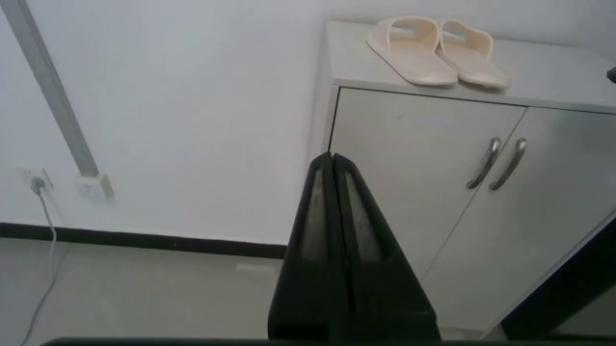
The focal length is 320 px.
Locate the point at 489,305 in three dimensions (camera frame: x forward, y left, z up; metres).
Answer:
(0.678, -0.397, -0.290)

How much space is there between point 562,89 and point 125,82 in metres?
0.738

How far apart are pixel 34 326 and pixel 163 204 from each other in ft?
1.371

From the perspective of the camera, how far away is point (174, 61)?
602mm

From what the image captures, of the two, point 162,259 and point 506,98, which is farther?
point 162,259

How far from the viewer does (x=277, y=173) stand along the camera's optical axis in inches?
30.07

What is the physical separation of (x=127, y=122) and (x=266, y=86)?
0.320 metres

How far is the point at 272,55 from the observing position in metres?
0.598

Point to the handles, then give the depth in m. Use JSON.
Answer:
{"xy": [486, 161], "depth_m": 0.421}

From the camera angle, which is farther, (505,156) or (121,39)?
(121,39)

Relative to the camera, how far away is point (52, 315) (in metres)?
0.774

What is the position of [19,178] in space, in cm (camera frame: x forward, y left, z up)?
(77.2, 72.3, -1.5)

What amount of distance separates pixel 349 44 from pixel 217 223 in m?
0.618

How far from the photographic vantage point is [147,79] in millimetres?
623

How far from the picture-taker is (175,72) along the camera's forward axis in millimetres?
616

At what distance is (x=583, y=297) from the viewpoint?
0.664m

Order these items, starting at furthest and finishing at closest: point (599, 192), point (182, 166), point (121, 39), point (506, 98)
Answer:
point (182, 166), point (121, 39), point (599, 192), point (506, 98)

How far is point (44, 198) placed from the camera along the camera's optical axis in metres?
0.812
